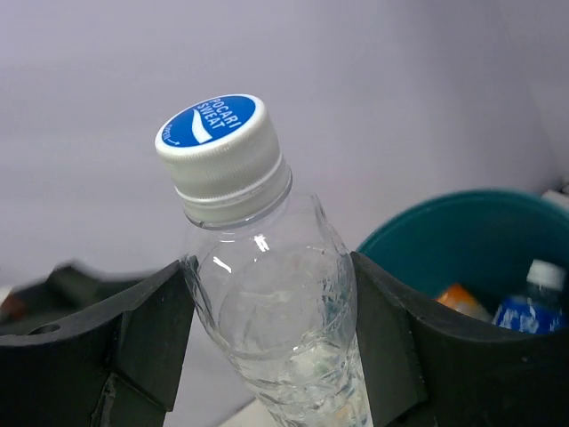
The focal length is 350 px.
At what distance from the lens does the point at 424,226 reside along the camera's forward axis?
0.431m

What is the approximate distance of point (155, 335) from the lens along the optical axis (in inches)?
3.88

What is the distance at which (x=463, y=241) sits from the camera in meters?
0.425

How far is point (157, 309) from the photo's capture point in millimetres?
101

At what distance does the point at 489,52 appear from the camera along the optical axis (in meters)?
0.561

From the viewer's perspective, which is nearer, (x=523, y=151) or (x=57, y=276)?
(x=57, y=276)

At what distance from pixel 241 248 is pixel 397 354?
6.1cm

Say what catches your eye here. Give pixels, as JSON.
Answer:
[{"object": "blue-labelled bottle", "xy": [527, 309]}]

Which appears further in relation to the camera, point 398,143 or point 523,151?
point 523,151

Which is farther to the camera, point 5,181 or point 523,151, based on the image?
point 523,151

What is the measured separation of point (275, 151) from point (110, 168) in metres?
0.475

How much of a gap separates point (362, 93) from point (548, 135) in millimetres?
368

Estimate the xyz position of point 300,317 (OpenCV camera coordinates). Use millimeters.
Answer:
(5, 38, 132)

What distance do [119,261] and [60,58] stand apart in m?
0.303

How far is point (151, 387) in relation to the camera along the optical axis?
9.6 cm

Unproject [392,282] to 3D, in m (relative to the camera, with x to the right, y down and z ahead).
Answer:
(0.033, 0.020, 0.107)

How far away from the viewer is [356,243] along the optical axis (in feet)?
2.134

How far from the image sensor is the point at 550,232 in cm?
32.0
